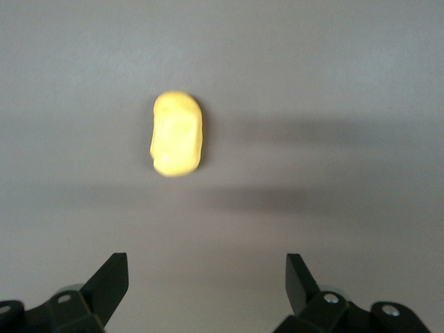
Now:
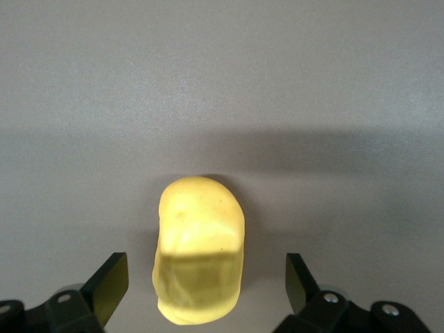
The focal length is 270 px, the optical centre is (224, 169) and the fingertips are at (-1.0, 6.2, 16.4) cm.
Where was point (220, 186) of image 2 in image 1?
[191, 99]
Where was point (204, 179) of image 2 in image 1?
[183, 92]
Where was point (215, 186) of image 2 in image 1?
[188, 97]
